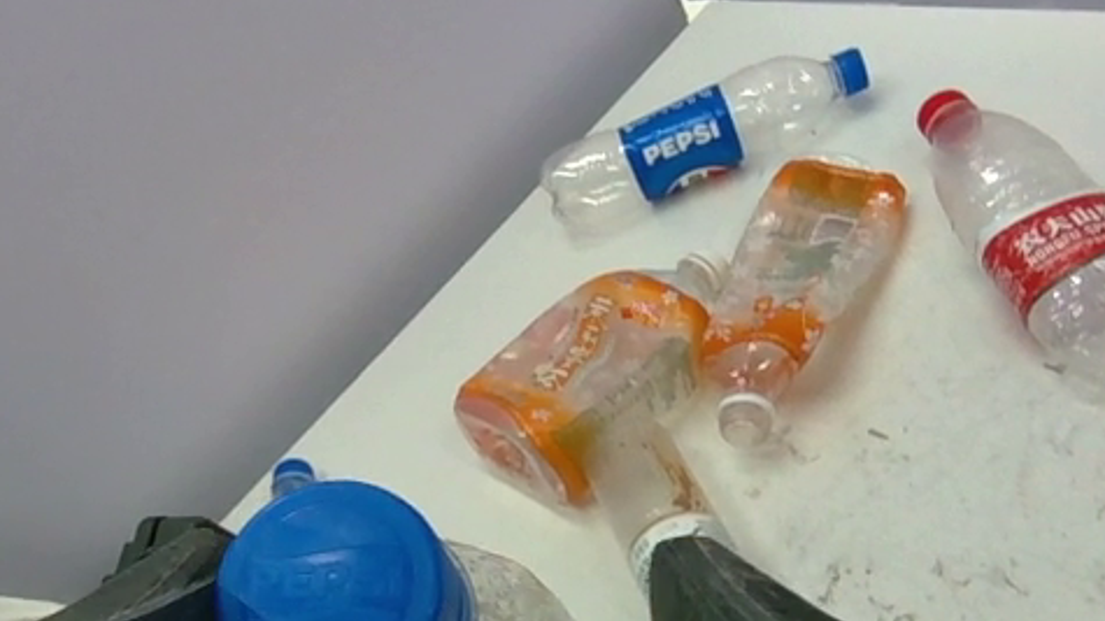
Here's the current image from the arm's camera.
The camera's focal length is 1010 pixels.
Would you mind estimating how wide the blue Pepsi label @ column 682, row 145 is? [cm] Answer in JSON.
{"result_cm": 7.4}
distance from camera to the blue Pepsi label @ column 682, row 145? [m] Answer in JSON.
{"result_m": 0.705}
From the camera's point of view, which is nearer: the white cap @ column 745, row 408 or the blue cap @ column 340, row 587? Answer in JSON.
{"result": "blue cap"}
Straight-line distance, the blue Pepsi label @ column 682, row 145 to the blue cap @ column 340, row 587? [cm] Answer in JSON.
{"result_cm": 64.8}
